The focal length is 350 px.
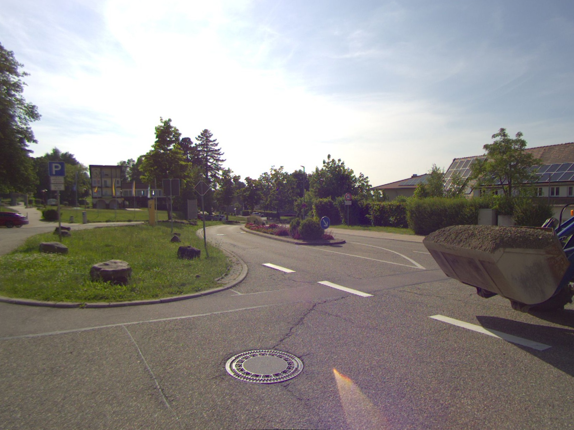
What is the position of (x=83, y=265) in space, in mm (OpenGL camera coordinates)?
(-4371, -1044, -7599)

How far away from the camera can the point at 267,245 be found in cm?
1504

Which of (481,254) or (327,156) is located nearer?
(481,254)

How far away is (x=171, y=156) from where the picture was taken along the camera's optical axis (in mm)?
34829

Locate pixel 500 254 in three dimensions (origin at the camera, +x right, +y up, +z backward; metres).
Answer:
(2.53, -0.45, -4.16)

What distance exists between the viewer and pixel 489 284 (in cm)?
497

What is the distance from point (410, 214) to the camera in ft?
72.8

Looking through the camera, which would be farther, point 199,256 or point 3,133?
point 3,133

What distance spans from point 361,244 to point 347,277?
25.0ft

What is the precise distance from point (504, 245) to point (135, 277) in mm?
6421

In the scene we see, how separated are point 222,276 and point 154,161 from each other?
28.7 meters

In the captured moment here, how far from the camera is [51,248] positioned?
957 cm

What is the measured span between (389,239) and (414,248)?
4.30m

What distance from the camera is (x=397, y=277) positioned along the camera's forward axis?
818 cm

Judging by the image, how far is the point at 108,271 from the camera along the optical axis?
6683mm

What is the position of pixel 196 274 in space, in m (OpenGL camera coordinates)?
(-1.98, -1.25, -7.72)

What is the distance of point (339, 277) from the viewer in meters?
8.08

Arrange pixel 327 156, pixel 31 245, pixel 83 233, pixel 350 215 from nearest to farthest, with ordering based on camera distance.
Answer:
pixel 31 245 → pixel 83 233 → pixel 350 215 → pixel 327 156

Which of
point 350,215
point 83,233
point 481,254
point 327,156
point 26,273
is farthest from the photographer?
point 327,156

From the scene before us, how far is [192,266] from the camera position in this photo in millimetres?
8626

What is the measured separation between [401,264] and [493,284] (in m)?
5.23

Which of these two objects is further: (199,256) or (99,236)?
(99,236)

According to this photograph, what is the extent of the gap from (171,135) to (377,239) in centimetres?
2597
